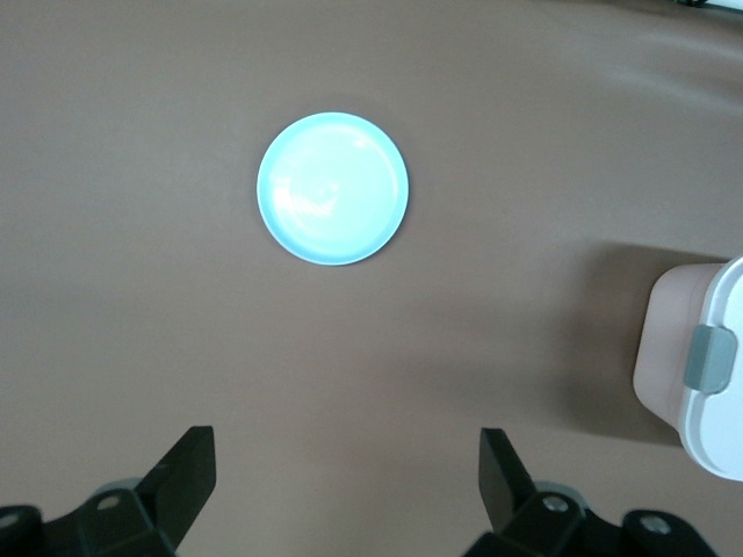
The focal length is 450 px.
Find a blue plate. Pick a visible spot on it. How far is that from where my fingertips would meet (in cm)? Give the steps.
Where the fingertips would meet: at (346, 453), depth ≈ 16.4 cm
Blue plate: at (331, 174), depth ≈ 56.3 cm
Forward = object depth - fingertip depth = 56.3 - 16.4 = 39.9 cm
Right of the fingertips ≈ -4.4 cm
Down from the fingertips ≈ -19.8 cm
Total distance = √(forward² + right² + down²) = √(39.9² + (-4.4)² + (-19.8)²) = 44.8 cm
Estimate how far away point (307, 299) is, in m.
0.58
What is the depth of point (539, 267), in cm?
57.9
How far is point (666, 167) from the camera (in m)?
0.57
